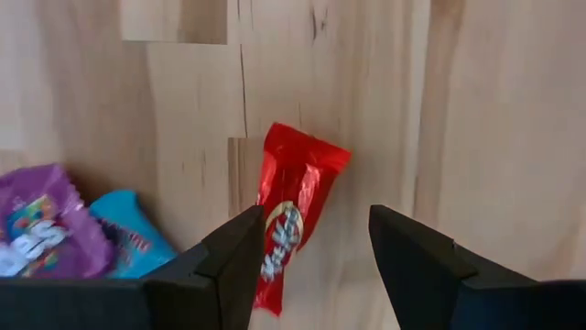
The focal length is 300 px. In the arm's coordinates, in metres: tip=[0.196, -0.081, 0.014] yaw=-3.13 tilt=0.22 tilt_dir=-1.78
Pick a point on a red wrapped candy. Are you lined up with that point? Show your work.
Red wrapped candy: pixel (288, 220)
Where the gripper would land: (315, 204)
Gap right in the image ≈ -0.011 m
Gap up in the image ≈ -0.007 m
Image right, in the arm's axes = (cos(yaw), sin(yaw)) = (cos(-3.13), sin(-3.13)) = (-1.000, -0.012)
Image up, in the arm's axes = (-sin(yaw), cos(yaw)) = (0.012, -1.000)
Move = gap right * image right + gap up * image up = -0.011 * (-1.000, -0.012) + (-0.007) * (0.012, -1.000) = (0.011, 0.007) m
Target = tip + move = (0.196, -0.081) + (0.011, 0.007) = (0.207, -0.074) m
Distance to move = sqrt(0.011^2 + 0.007^2) = 0.013 m
Lined up (within 0.02 m)? 0.013 < 0.02, so yes
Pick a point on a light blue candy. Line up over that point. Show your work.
Light blue candy: pixel (128, 240)
Where the gripper would land: (315, 204)
Gap right in the image ≈ -0.084 m
Gap up in the image ≈ -0.017 m
Image right, in the arm's axes = (cos(yaw), sin(yaw)) = (cos(-3.13), sin(-3.13)) = (-1.000, -0.012)
Image up, in the arm's axes = (-sin(yaw), cos(yaw)) = (0.012, -1.000)
Move = gap right * image right + gap up * image up = -0.084 * (-1.000, -0.012) + (-0.017) * (0.012, -1.000) = (0.084, 0.018) m
Target = tip + move = (0.196, -0.081) + (0.084, 0.018) = (0.280, -0.063) m
Distance to move = sqrt(0.084^2 + 0.018^2) = 0.086 m
Lined up before moving (within 0.02 m)? 0.086 >= 0.02, so no
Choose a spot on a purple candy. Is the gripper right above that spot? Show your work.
Purple candy: pixel (37, 233)
Where the gripper would land: (315, 204)
Gap right in the image ≈ -0.121 m
Gap up in the image ≈ -0.013 m
Image right, in the arm's axes = (cos(yaw), sin(yaw)) = (cos(-3.13), sin(-3.13)) = (-1.000, -0.012)
Image up, in the arm's axes = (-sin(yaw), cos(yaw)) = (0.012, -1.000)
Move = gap right * image right + gap up * image up = -0.121 * (-1.000, -0.012) + (-0.013) * (0.012, -1.000) = (0.121, 0.014) m
Target = tip + move = (0.196, -0.081) + (0.121, 0.014) = (0.317, -0.067) m
Distance to move = sqrt(0.121^2 + 0.014^2) = 0.122 m
Lined up (within 0.02 m)? 0.122 >= 0.02, so no
